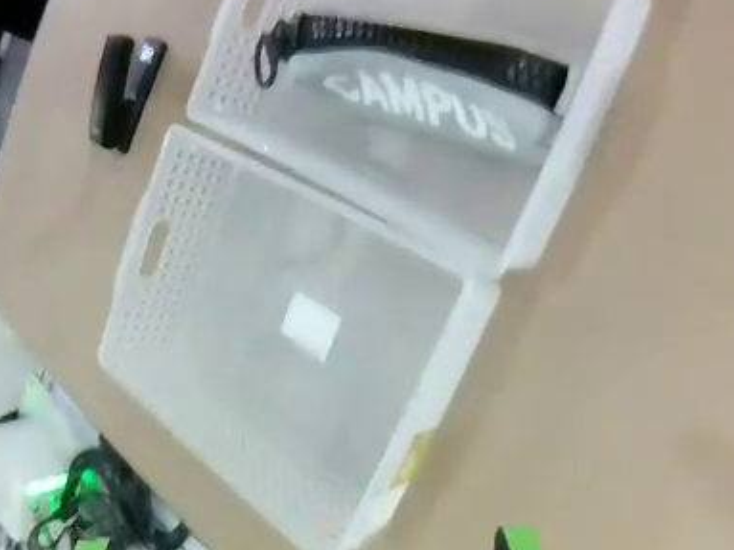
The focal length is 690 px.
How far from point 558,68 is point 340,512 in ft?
1.09

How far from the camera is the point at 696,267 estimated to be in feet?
1.25

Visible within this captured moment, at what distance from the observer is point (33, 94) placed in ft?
2.60

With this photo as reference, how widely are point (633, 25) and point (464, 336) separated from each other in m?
0.22

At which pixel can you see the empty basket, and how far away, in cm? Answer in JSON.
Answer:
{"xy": [259, 384], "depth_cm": 55.7}

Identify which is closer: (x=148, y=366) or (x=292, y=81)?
(x=292, y=81)

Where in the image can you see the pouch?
(430, 91)

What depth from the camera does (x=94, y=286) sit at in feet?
2.27

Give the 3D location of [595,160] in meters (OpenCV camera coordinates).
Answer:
(0.144, -0.074, 0.421)

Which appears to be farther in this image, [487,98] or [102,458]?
[102,458]

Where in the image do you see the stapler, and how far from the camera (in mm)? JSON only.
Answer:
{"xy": [125, 91], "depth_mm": 651}

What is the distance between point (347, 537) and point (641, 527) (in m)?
0.18

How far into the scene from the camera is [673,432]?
38.2 cm

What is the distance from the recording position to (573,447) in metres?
0.42

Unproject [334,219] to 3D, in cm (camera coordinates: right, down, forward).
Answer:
(-2.4, -4.2, 52.5)

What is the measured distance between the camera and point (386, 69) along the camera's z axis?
42.6 cm

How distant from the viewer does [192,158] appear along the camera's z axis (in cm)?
54.7

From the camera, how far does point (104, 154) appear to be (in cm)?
70.1

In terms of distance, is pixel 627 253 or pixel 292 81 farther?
pixel 292 81

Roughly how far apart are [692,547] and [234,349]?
1.267 ft
